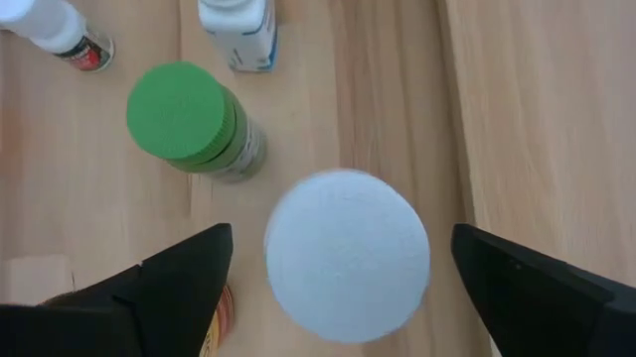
[request] What's the camera's distance to the spot at pixel (x=400, y=27)? Roughly is fine.
[reply] 239 mm
[request] What's the camera's distance to the spot at pixel (x=376, y=264)? Roughly is fine.
[reply] 96 mm
[request] What's the camera's distance to the spot at pixel (x=220, y=171)? Roughly is fine.
[reply] 174 mm
[request] What's the camera's distance to the spot at pixel (x=441, y=308)? Roughly is fine.
[reply] 219 mm
[request] What's the camera's distance to the spot at pixel (x=393, y=288)? Roughly is fine.
[reply] 95 mm
